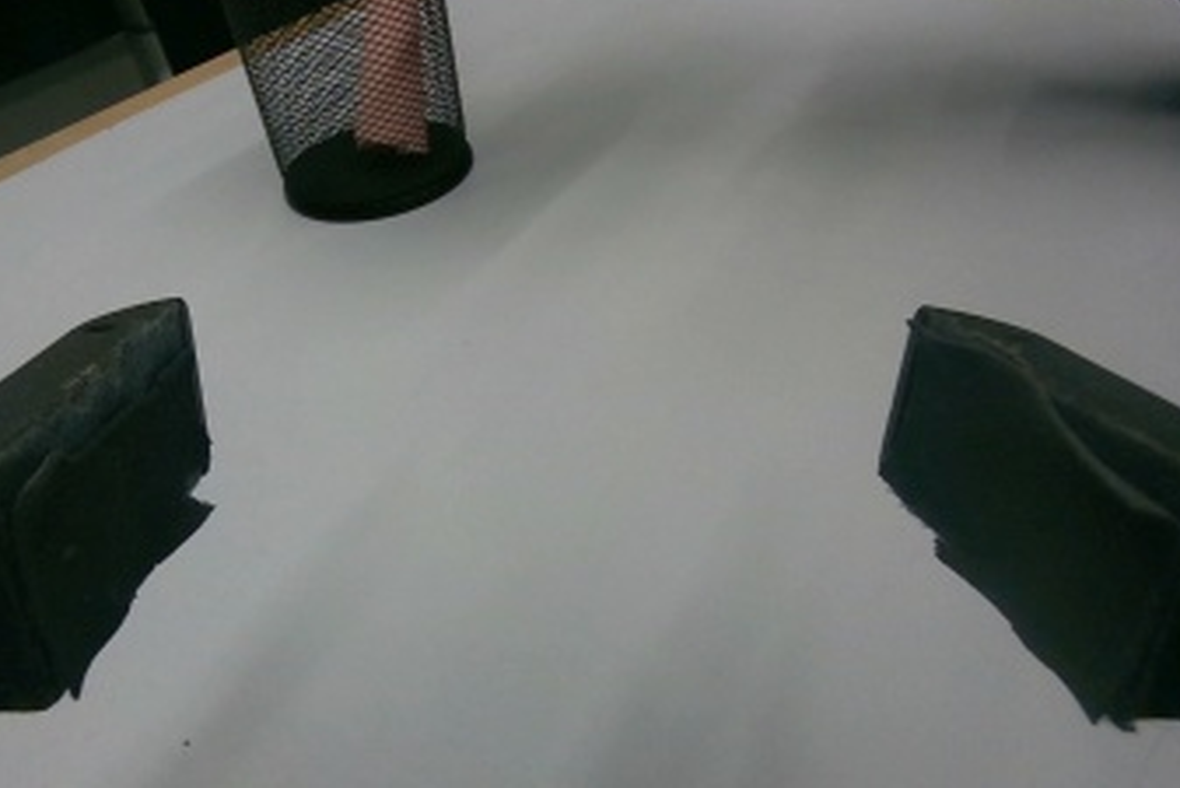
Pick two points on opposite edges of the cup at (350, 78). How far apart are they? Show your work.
Actual size ≈ 7.8 cm
Opposite edges: (251, 87), (454, 69)
Size in pixels = √((454 - 251)² + (87 - 69)²) = 204 px
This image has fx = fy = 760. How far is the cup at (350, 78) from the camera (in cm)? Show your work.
Depth = focal length · actual size / size in pixels = 760 · 7.8 / 204 = 29.1 cm
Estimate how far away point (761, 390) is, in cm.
20.3
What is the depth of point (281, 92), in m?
0.283
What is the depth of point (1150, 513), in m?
0.061
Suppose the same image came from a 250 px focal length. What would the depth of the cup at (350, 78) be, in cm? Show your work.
Depth = focal length · actual size / size in pixels = 250 · 7.8 / 204 = 9.6 cm
